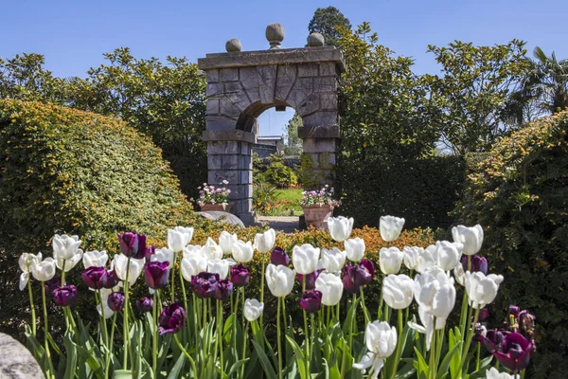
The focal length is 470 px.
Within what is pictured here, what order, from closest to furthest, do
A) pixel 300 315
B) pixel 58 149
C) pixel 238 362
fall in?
pixel 238 362 → pixel 300 315 → pixel 58 149

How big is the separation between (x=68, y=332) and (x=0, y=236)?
1.81m

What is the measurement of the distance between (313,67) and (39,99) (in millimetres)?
7138

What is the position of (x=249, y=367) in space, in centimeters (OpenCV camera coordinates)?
(-16, 82, 219)

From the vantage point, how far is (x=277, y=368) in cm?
215

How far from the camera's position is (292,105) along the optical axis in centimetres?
1000

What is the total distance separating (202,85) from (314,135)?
135 inches

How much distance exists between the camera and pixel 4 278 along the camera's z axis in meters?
3.64

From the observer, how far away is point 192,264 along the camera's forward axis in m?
1.86

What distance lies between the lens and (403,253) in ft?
6.26

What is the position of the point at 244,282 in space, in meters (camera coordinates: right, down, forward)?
(-0.16, 0.38, 1.90)

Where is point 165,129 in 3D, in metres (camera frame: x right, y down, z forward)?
(-2.83, -1.43, 11.27)

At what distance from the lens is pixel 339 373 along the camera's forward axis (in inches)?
72.2

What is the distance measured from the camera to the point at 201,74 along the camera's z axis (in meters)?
11.6

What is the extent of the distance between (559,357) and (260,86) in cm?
847

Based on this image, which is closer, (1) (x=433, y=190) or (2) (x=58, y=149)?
(2) (x=58, y=149)

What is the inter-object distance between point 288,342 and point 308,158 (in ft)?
25.4

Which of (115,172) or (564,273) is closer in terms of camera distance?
(564,273)

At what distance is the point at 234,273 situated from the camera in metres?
1.92

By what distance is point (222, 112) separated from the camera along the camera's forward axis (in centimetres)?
1030

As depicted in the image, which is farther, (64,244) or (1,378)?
(64,244)

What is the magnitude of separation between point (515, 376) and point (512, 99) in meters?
11.4

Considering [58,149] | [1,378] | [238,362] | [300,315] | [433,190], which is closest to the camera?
[1,378]
